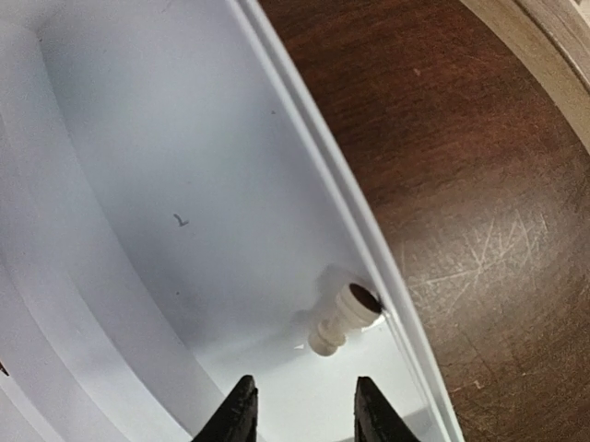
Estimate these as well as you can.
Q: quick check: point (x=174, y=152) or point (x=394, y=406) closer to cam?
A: point (x=174, y=152)
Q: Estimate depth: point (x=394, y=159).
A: about 102 millimeters
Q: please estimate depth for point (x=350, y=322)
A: about 110 millimeters
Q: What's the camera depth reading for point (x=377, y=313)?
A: about 106 millimeters
